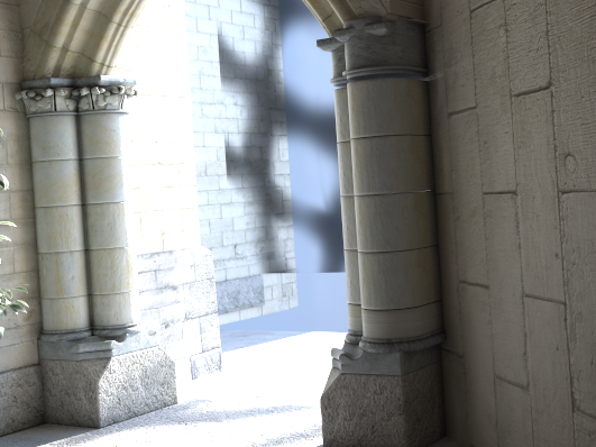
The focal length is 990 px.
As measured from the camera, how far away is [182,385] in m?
5.89

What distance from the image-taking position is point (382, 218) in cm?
397

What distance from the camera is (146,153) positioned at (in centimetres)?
584

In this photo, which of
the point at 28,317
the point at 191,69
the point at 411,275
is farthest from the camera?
the point at 191,69

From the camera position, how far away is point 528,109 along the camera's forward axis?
10.6 feet

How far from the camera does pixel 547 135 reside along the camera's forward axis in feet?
10.2

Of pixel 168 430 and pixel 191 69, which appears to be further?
pixel 191 69

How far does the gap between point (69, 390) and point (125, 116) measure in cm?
141

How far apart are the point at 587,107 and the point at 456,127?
1068mm

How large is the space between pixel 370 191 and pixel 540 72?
104cm

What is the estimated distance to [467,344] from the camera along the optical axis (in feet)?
12.9

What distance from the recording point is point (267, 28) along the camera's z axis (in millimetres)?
6521

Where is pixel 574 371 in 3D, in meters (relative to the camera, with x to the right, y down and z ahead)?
(0.85, 0.46, 3.05)

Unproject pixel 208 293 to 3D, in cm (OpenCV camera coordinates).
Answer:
(-56, 43, 621)

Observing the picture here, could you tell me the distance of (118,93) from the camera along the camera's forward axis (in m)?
5.08

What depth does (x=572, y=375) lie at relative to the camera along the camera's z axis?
306cm

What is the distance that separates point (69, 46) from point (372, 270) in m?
2.06

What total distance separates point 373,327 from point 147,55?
2.62 m

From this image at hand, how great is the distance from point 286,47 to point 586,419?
398 cm

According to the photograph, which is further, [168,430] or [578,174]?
[168,430]

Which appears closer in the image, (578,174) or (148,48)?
(578,174)

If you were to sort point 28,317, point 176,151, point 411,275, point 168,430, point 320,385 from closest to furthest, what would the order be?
point 411,275
point 168,430
point 28,317
point 320,385
point 176,151

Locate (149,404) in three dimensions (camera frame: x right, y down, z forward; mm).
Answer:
(-765, 938, 5201)
